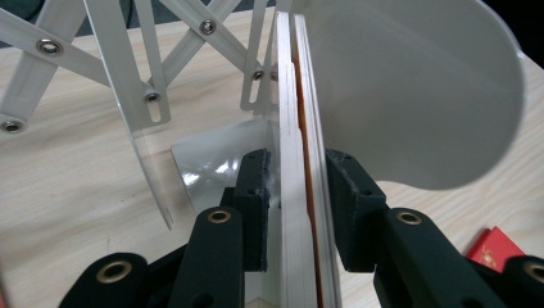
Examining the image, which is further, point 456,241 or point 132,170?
point 456,241

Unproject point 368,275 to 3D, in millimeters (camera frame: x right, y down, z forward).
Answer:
(72, 90, 206)

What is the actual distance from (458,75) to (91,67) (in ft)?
0.531

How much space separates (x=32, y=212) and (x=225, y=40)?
0.566 feet

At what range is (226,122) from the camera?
251mm

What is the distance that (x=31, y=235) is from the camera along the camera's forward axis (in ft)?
0.591

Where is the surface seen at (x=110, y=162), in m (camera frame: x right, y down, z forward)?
(-0.124, 0.006, 0.213)

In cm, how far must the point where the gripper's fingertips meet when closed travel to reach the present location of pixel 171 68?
10.8

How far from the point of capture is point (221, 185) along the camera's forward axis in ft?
0.720

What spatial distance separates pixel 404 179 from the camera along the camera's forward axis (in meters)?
0.127

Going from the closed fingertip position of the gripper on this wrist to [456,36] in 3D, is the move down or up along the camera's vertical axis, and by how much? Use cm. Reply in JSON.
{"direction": "up", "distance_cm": 4.2}

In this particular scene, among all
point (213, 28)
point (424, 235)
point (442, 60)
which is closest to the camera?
point (424, 235)

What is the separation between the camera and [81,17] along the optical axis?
12.5 cm

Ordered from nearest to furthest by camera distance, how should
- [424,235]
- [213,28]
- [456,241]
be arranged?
[424,235] → [213,28] → [456,241]

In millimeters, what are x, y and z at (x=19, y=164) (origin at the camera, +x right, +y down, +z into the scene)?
(-183, 8, 200)

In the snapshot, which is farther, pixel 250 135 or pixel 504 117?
pixel 250 135

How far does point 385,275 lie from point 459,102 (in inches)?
2.21

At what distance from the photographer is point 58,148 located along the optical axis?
211 millimetres

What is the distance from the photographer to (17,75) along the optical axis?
0.132 meters

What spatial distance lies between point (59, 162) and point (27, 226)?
0.158ft

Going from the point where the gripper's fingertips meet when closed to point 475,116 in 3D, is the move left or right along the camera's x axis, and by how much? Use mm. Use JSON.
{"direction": "right", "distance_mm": 50}

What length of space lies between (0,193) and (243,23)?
0.269 m

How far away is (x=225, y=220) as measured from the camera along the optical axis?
2.68 inches

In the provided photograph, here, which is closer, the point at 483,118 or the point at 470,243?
the point at 483,118

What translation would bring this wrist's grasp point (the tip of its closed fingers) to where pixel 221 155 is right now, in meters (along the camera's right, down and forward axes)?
(-0.052, -0.006, 0.119)

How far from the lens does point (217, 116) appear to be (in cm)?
25.2

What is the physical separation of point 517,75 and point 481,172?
0.027 meters
